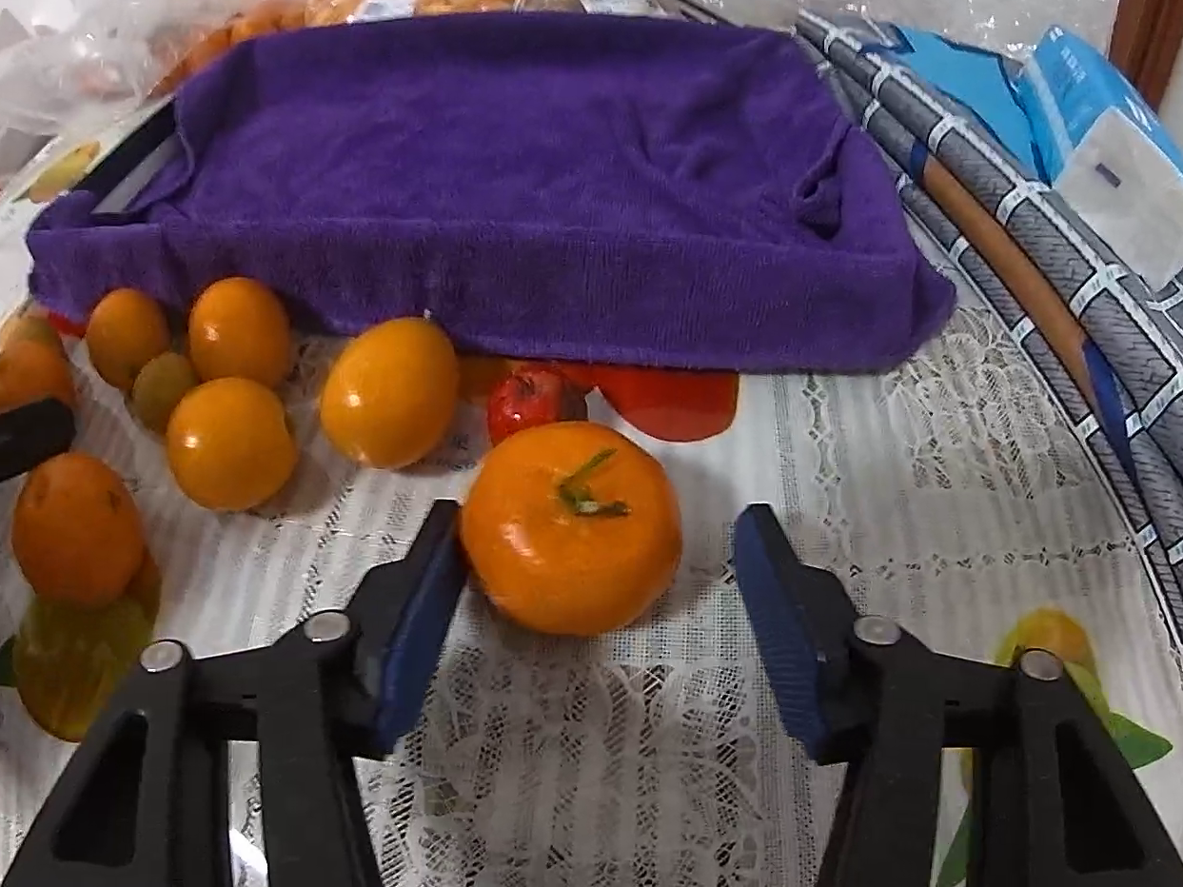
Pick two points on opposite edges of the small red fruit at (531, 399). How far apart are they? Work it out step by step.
Actual span ≈ 2.1 cm
Edge pixels: (487, 412), (576, 387)
Span in pixels = sqrt((576 - 487)^2 + (412 - 387)^2) = 92 px
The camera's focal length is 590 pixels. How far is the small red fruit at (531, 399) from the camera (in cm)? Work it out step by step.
Distance from the camera = focal length * actual span / span in pixels = 590 * 2.1 / 92 = 13.5 cm
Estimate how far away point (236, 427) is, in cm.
11.4
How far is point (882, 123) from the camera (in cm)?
21.6
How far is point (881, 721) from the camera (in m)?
0.05
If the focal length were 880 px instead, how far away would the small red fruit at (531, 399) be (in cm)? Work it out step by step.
Distance from the camera = focal length * actual span / span in pixels = 880 * 2.1 / 92 = 20.1 cm
